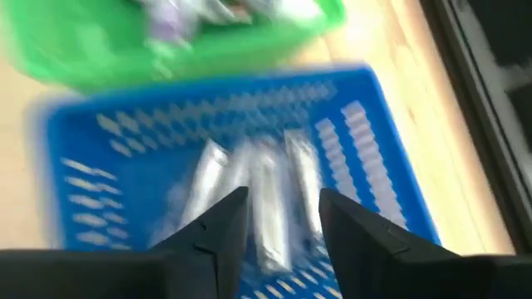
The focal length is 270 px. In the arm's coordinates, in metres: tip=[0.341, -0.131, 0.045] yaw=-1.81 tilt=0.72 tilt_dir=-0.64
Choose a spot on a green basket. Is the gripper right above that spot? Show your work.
Green basket: at (80, 49)
Spot straight below the gripper: (256, 206)
Error right in the picture ≈ -0.101 m
Error up in the picture ≈ 0.082 m
Picture right, in the arm's axes = (cos(yaw), sin(yaw)) = (cos(-1.81), sin(-1.81)) = (-0.237, -0.972)
Picture up, in the arm's axes = (-sin(yaw), cos(yaw)) = (0.972, -0.237)
Move = error right × picture right + error up × picture up = -0.101 × (-0.237, -0.972) + 0.082 × (0.972, -0.237) = (0.104, 0.079) m
Goal = tip + move = (0.341, -0.131) + (0.104, 0.079) = (0.445, -0.052) m
Length of the move = √(0.104² + 0.079²) = 0.131 m
Lined up (within 0.02 m)? 0.131 ≥ 0.02, so no
